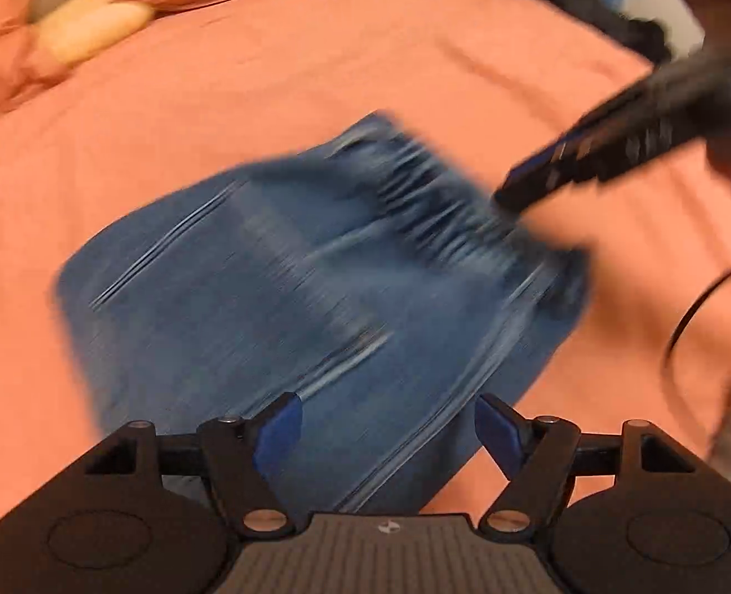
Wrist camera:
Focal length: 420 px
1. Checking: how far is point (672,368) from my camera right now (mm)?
roughly 226 millimetres
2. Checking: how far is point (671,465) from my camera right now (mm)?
roughly 67 millimetres
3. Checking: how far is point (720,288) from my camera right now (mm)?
roughly 265 millimetres
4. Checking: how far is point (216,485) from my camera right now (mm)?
roughly 70 millimetres
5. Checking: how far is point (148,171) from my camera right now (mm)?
roughly 295 millimetres
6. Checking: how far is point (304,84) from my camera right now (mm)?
roughly 367 millimetres
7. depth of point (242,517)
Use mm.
roughly 60 millimetres
